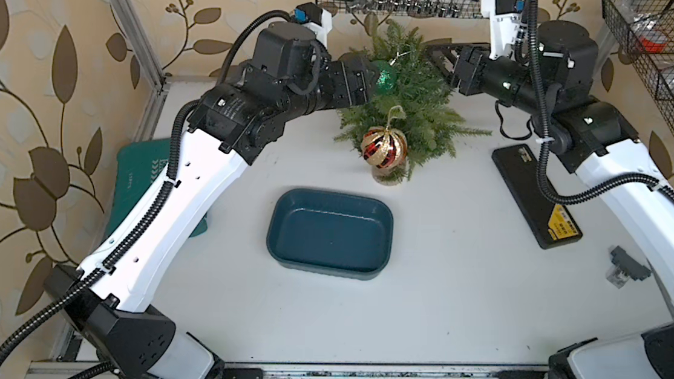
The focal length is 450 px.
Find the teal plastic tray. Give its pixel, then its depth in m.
(353, 239), 0.940 m
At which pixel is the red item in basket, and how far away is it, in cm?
(647, 45), 82.8 cm
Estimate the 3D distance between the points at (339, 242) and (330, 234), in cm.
3.3
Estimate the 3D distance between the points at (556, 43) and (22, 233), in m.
0.872
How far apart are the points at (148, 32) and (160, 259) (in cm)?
88.0
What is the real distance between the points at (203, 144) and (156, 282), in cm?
14.1
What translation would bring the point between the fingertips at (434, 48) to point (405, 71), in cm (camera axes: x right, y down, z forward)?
-3.5, 2.8, 6.7
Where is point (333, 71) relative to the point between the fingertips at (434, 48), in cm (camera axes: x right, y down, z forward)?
-15.5, 4.8, -9.6
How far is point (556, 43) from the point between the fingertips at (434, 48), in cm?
21.2
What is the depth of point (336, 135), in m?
0.867
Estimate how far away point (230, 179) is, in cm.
47.3
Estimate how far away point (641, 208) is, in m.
0.462
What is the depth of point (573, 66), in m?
0.504
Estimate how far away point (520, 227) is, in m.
0.967
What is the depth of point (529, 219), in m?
0.948
